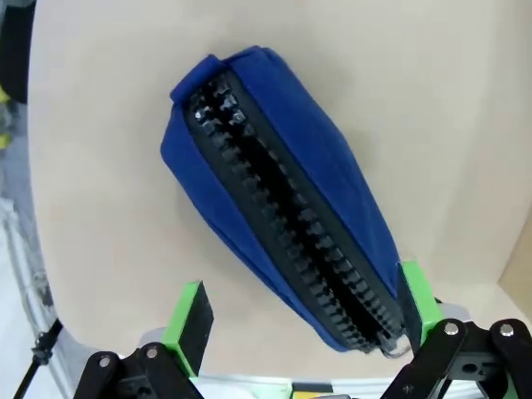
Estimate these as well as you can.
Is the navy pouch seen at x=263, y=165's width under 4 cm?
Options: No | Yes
No
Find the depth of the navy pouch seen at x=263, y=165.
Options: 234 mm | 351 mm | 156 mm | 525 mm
156 mm
